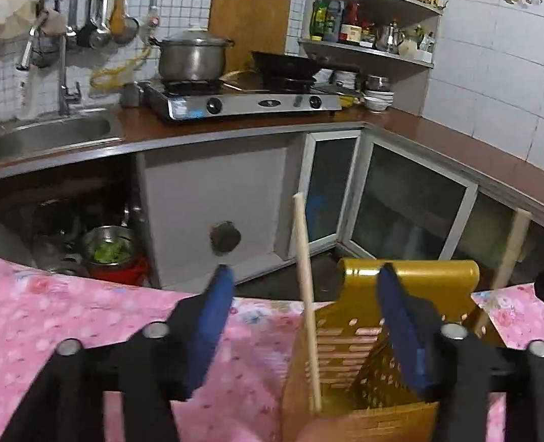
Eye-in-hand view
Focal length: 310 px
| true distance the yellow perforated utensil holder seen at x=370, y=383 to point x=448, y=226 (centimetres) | 99 |
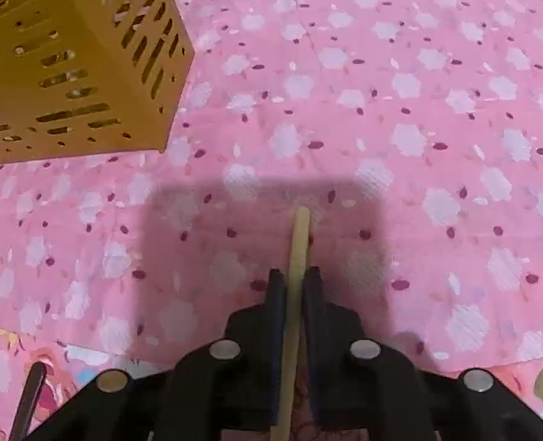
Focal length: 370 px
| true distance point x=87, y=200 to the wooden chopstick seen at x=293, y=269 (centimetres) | 11 |
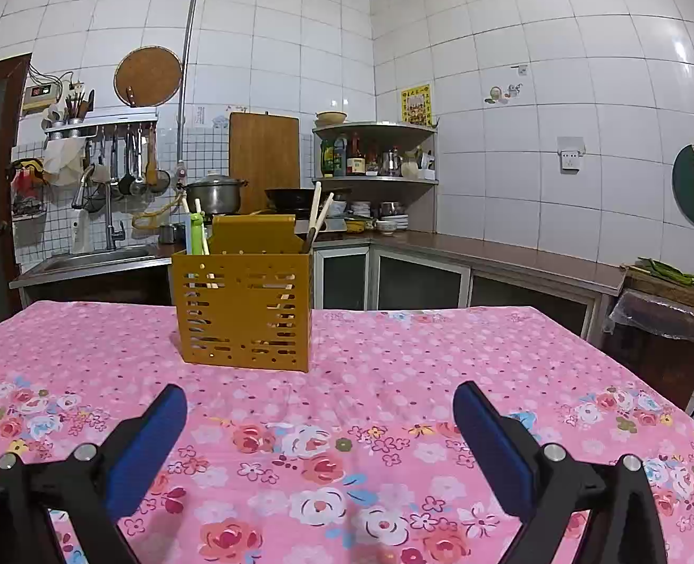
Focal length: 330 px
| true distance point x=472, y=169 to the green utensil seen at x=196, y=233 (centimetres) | 167 |
